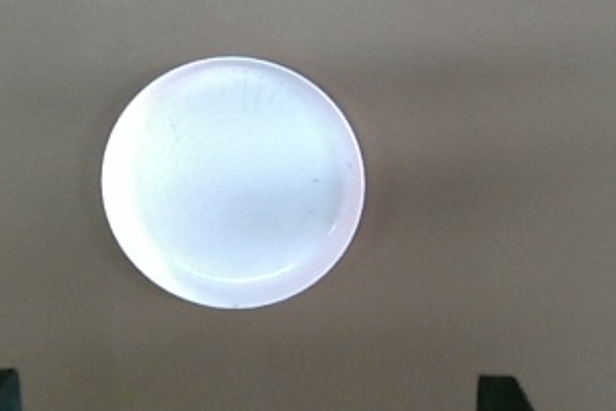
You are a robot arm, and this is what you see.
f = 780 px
**Question:** is the plate at (233, 173) thinner than 7 cm across
(Y/N)
**Answer:** N

